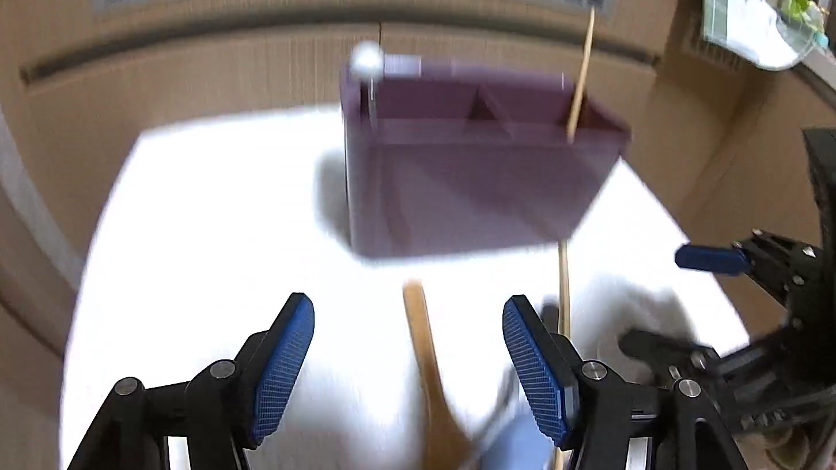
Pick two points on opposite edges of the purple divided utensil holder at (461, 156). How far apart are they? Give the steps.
True size ~ 13.0 cm
Edges: (481, 67), (494, 248)
Apparent size = sqrt((494 - 481)**2 + (248 - 67)**2) = 181 px
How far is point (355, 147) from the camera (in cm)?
17.9
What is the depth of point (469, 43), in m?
0.36
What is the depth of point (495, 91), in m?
0.24
